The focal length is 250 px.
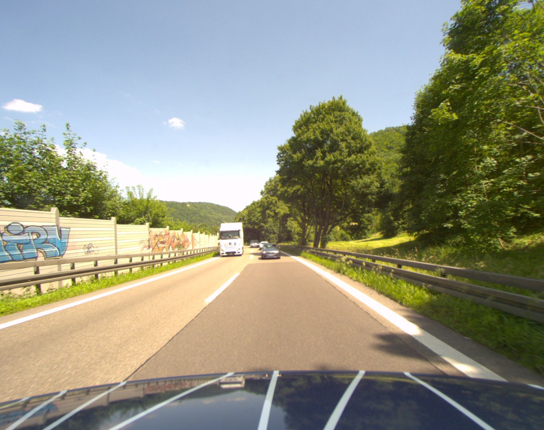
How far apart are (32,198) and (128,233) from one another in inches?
189

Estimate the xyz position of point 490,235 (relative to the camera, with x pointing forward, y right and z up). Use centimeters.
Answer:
(1262, 1108, -105)

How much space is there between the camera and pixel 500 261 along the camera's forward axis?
11.9 metres

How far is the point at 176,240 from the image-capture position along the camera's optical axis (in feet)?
80.3

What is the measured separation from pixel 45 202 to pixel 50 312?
9102 mm

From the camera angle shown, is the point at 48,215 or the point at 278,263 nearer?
the point at 48,215

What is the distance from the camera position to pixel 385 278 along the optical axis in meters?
7.55

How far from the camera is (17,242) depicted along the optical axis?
29.4 ft

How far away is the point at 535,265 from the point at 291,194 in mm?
28326

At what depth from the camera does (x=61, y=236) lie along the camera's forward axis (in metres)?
10.8

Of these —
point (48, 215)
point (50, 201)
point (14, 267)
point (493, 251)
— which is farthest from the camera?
point (50, 201)

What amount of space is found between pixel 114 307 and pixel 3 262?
464 cm

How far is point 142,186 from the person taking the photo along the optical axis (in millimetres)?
22626

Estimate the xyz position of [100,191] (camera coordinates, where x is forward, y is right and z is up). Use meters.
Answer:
(13.93, -9.08, 1.19)

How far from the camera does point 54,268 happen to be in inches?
341

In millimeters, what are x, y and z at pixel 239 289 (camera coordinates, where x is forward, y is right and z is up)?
(8686, -1114, -2627)

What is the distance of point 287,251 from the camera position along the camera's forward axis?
35.2 m

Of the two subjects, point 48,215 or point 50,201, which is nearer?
point 48,215

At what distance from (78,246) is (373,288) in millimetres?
12749

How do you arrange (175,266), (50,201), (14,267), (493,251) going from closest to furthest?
1. (14,267)
2. (493,251)
3. (50,201)
4. (175,266)

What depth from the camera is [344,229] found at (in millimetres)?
29578

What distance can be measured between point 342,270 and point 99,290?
985 cm
